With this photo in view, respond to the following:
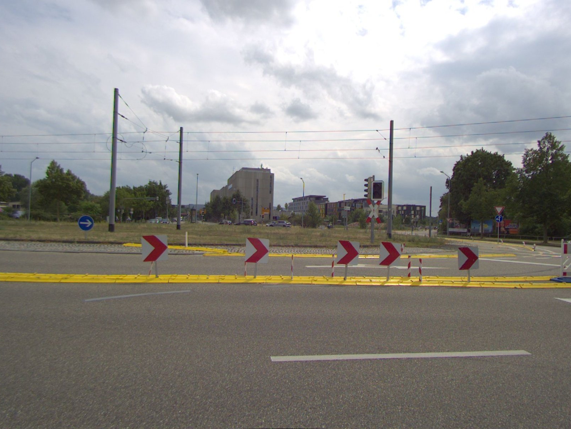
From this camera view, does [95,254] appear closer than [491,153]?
Yes

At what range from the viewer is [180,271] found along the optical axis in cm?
863

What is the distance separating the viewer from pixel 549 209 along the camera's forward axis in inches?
1644

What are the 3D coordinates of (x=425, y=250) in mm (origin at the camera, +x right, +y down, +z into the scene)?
(6431, 1599, 16049)

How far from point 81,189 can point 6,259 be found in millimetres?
61513

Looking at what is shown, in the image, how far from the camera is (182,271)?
28.4ft

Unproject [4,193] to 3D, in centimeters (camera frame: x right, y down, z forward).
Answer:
(-4374, -306, 5488)

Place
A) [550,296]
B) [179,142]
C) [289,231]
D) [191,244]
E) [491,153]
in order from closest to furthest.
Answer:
[550,296]
[191,244]
[289,231]
[179,142]
[491,153]

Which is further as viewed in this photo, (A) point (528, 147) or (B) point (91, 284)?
(A) point (528, 147)

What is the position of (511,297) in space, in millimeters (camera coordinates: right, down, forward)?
(4555, 1603, 7048)

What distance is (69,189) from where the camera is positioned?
204ft

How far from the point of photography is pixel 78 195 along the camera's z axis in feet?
207

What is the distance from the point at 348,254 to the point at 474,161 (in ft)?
223

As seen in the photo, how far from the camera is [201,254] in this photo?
38.8 feet

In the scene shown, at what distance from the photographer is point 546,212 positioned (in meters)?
41.4

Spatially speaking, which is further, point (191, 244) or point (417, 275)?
point (191, 244)

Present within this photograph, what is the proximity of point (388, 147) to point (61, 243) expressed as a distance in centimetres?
2182

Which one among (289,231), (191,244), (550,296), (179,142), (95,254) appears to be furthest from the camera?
(179,142)

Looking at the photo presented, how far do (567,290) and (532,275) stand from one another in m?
1.95

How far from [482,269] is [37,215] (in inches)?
3232

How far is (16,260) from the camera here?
973cm

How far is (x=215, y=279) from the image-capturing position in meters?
7.57

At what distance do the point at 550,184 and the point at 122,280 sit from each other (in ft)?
175
